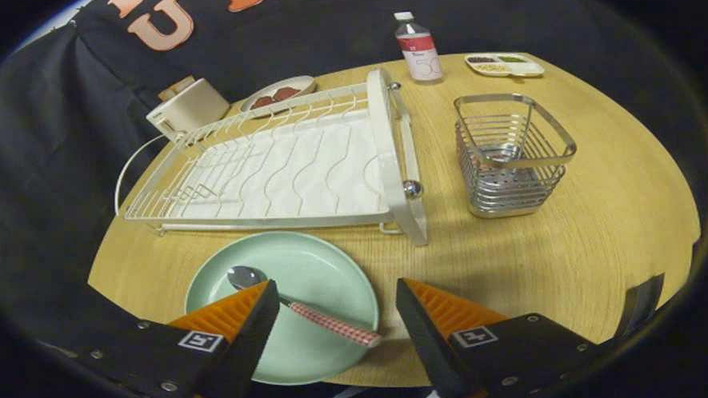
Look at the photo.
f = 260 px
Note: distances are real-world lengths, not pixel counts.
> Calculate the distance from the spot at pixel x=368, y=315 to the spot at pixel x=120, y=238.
60.4 cm.
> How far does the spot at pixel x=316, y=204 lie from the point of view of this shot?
32.3 cm.
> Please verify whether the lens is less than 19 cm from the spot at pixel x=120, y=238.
No.
